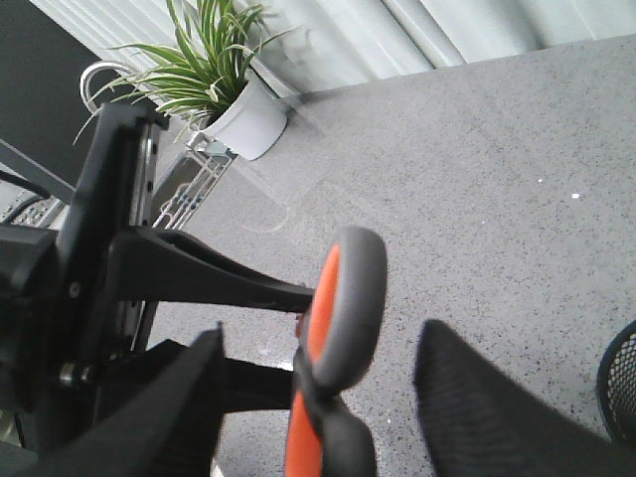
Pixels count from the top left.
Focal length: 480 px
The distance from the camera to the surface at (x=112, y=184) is 17.3 centimetres.
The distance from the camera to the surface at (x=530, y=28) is 63.2 centimetres.
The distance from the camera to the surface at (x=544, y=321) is 38.8 centimetres.
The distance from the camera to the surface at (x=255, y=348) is 65.3 centimetres.
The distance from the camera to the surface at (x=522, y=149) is 52.3 centimetres.
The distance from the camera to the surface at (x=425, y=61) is 79.9 centimetres.
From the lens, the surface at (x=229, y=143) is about 107.6 centimetres away.
